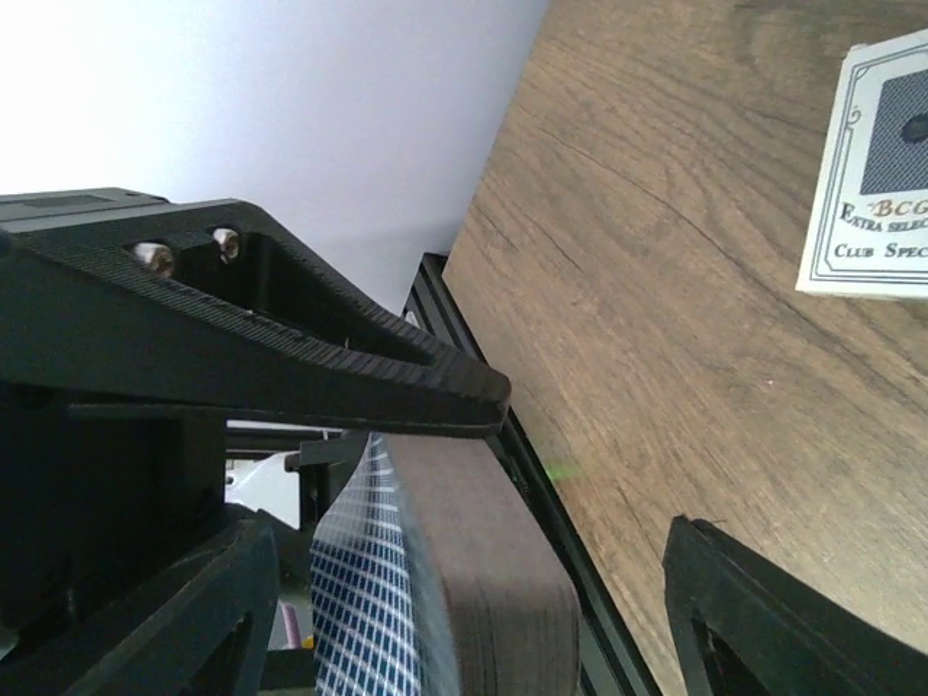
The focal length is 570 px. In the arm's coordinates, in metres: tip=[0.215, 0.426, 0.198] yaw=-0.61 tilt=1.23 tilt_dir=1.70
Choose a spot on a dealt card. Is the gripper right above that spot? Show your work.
Dealt card: pixel (867, 225)
Going straight down, the gripper lands at: (470, 552)
Gap right in the image ≈ 0.001 m
Gap up in the image ≈ 0.107 m
Image right, in the arm's axes = (cos(yaw), sin(yaw)) = (cos(-0.61), sin(-0.61)) = (0.820, -0.573)
Image up, in the arm's axes = (-sin(yaw), cos(yaw)) = (0.573, 0.820)
Move = gap right × image right + gap up × image up = 0.001 × (0.820, -0.573) + 0.107 × (0.573, 0.820) = (0.062, 0.087) m
New position = tip + move = (0.215, 0.426) + (0.062, 0.087) = (0.277, 0.513) m
Distance to move = √(0.062² + 0.087²) = 0.107 m
Lined up (within 0.02 m)? 0.107 ≥ 0.02, so no
